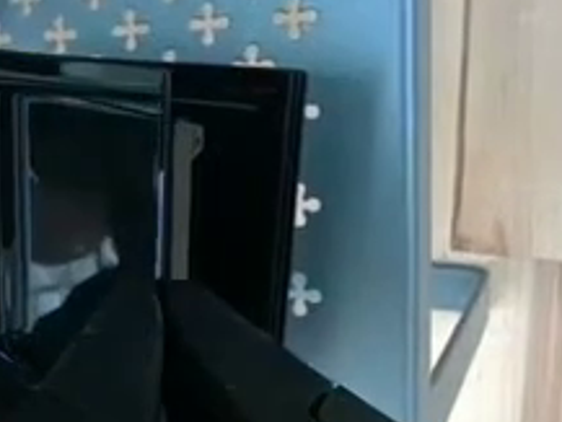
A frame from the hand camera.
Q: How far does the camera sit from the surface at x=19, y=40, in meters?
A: Looks like 0.163 m.
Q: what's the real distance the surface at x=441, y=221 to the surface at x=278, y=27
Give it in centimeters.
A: Estimated: 16.1 cm.
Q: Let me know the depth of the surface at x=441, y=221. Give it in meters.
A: 0.295 m from the camera.
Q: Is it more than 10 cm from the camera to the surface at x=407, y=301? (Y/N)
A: Y
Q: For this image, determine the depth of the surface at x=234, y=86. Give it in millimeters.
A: 135 mm or so.
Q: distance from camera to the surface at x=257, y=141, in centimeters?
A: Roughly 13.6 cm.
